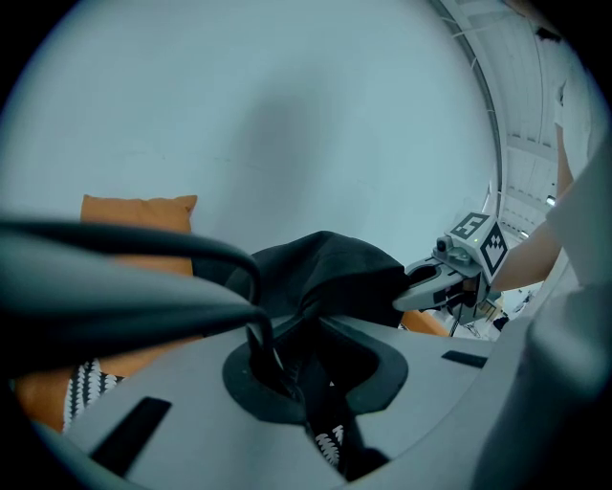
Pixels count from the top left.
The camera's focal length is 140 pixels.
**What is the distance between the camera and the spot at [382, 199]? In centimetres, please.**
I'd say 56.2 centimetres.

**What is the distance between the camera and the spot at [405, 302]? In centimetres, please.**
I'd say 15.5 centimetres.

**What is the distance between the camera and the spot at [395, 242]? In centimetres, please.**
I'd say 71.8 centimetres.

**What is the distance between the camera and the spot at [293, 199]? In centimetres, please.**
I'd say 45.1 centimetres.

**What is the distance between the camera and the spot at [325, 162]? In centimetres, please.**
I'd say 42.4 centimetres.

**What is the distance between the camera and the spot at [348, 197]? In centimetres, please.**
I'd say 50.9 centimetres.

